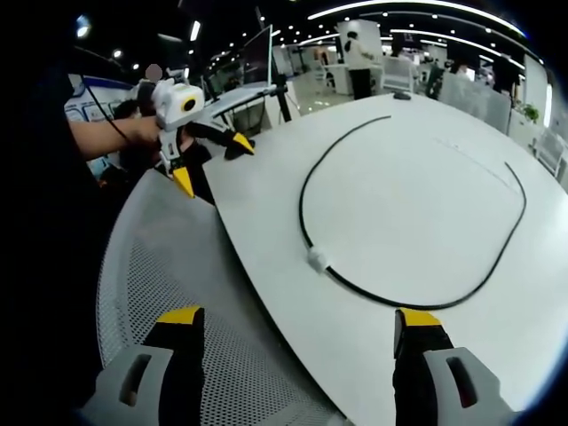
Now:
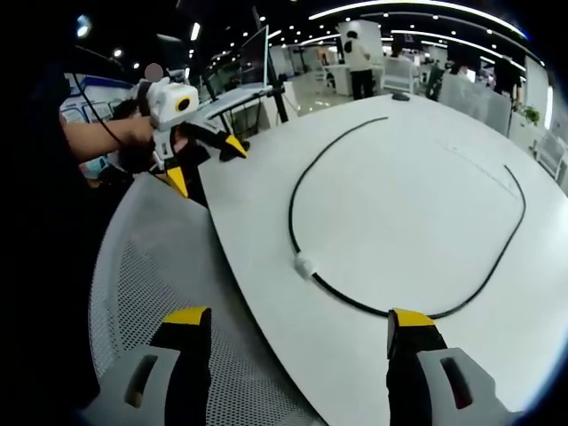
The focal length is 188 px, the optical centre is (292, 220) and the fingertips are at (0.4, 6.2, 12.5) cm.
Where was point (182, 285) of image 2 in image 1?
[192, 283]
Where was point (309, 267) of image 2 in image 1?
[322, 261]
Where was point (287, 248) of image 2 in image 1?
[300, 243]
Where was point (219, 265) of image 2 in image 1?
[229, 262]
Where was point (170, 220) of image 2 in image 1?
[178, 218]
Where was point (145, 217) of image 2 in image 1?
[152, 215]
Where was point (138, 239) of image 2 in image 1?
[145, 236]
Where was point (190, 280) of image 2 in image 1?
[200, 277]
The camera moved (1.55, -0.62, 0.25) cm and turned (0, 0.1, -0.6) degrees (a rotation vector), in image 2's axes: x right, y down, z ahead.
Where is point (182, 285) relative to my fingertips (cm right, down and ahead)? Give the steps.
Match in image 1: (192, 283)
Lens distortion: too large to triangulate
Depth ≈ 20.7 cm
Right of the camera ≈ -14.5 cm
Down from the camera ≈ 8.6 cm
Offset = (right, down, depth) − fingertips = (-14.5, 8.6, 20.7) − (0.4, 6.2, 12.5) = (-14.9, 2.4, 8.2) cm
Would the fingertips close on that exact spot? no
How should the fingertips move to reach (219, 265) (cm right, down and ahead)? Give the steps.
Match in image 1: (229, 262)
Lens distortion: small
Corrected for the turn = (229, 262) rotated by (0, -0.1, 0.6) degrees = (228, 261)
Disparity in x = 228 − 219 = 9 px, too small to triangulate
Depth ≈ 27.9 cm
Right of the camera ≈ -11.6 cm
Down from the camera ≈ 7.3 cm
Offset = (right, down, depth) − fingertips = (-11.6, 7.3, 27.9) − (0.4, 6.2, 12.5) = (-12.0, 1.1, 15.4) cm
Would the fingertips close on that exact spot? no
